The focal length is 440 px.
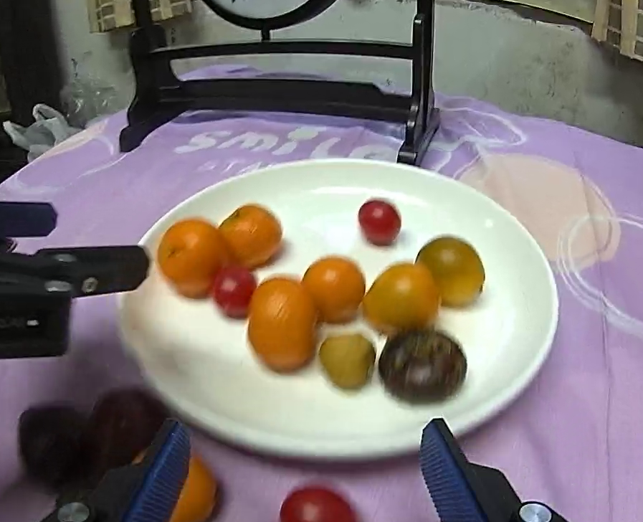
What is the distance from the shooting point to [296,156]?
417 mm

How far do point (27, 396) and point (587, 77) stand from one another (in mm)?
1117

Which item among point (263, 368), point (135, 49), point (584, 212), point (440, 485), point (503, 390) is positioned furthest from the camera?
point (135, 49)

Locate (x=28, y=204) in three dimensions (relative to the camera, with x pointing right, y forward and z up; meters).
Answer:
(-0.149, 0.189, 0.033)

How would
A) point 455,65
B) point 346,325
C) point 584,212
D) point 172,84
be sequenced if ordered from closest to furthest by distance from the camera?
point 346,325
point 584,212
point 172,84
point 455,65

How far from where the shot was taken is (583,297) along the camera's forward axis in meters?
0.26

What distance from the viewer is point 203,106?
516mm

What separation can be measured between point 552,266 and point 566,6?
827 millimetres

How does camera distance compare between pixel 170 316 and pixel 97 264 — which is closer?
pixel 97 264

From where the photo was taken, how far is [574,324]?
24.1 centimetres

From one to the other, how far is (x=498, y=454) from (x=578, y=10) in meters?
0.98

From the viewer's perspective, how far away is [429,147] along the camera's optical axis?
17.35 inches

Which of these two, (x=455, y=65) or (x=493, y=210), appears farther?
(x=455, y=65)

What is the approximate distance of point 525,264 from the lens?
25.6cm

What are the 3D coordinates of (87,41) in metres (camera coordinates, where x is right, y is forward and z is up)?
(-0.805, 1.267, 0.803)

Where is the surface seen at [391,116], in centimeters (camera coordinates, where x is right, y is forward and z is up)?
(7.2, 43.7, 15.0)

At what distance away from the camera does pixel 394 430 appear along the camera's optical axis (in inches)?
7.36

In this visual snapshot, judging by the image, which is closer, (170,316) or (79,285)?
(79,285)

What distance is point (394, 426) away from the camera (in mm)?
190

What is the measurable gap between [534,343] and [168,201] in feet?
1.02

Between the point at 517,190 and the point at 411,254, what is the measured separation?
0.14 meters

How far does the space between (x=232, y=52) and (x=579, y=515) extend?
0.51m

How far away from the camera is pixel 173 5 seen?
99.8cm
